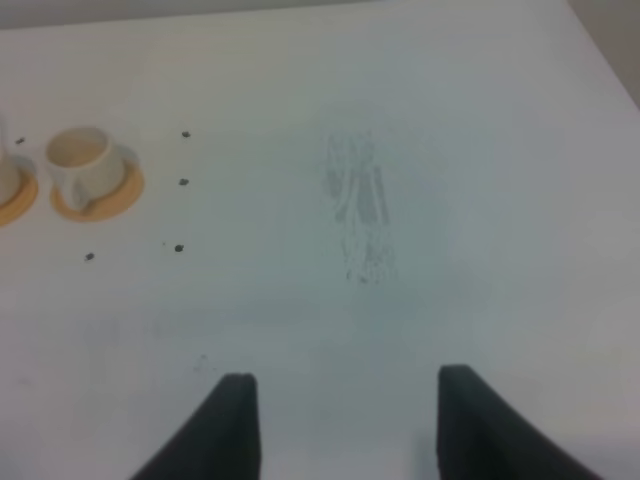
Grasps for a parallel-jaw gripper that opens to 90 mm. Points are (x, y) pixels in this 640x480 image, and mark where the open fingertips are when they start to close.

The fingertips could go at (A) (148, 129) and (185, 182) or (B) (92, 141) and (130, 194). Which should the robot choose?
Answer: B

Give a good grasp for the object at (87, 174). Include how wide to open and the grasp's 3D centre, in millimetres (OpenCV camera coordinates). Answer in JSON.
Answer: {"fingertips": [[42, 193], [136, 159]], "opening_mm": 76, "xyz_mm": [-183, -55, 488]}

